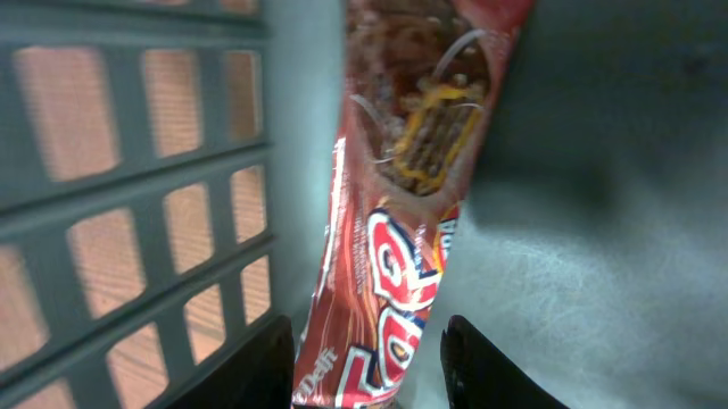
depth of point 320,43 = 12.1 cm.
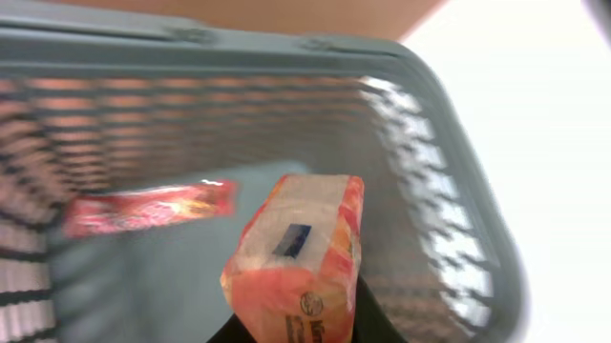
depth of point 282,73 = 27.5 cm.
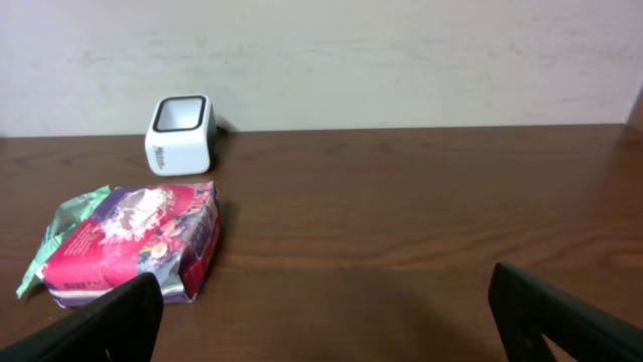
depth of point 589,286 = 28.7 cm.
